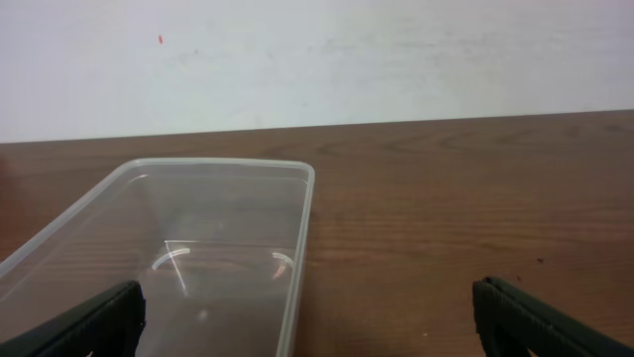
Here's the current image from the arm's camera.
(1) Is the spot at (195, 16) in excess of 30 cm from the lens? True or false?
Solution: True.
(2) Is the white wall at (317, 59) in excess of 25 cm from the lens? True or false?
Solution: True.
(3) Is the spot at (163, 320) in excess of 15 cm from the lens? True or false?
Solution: True.
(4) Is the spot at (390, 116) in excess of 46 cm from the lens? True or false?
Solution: True.
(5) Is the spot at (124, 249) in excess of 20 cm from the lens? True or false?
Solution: True.
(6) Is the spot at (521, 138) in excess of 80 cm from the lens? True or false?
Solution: False.
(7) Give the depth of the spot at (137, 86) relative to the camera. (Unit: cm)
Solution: 56.9 cm.
